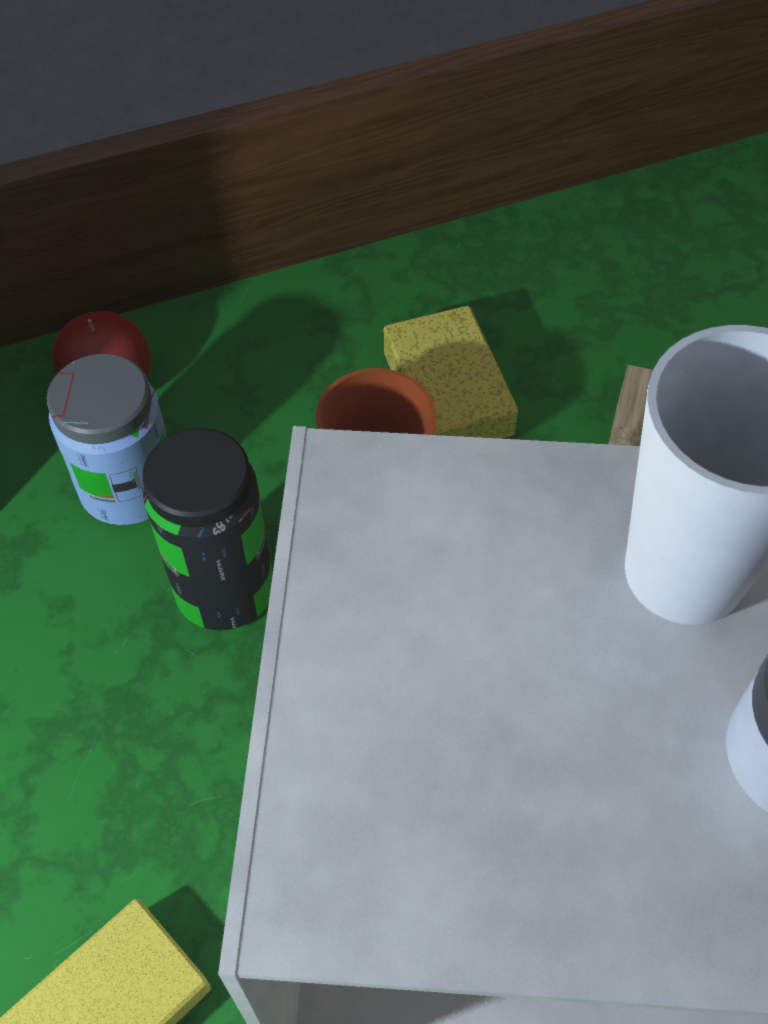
(1) Please report the distance between the lens and the sponge seen at [454, 373].
Solution: 870 millimetres.
(2) Can you tell me whether the cup seen at [691, 507] or pixel [147, 487] is closer to the camera?
Solution: The cup seen at [691, 507].
(3) Tell me: the jar seen at [106, 433] or pixel [739, 229], which is nearer the camera?
Solution: The jar seen at [106, 433].
(4) Which is nearer to us in this shot, pixel [41, 17] or pixel [184, 482]?
Solution: Pixel [184, 482].
(5) Which one is closer to the lens, pixel [474, 412] or pixel [746, 827], in this image?
Solution: Pixel [746, 827].
(6) Distance of pixel [127, 394] from the lens?
Solution: 769 millimetres.
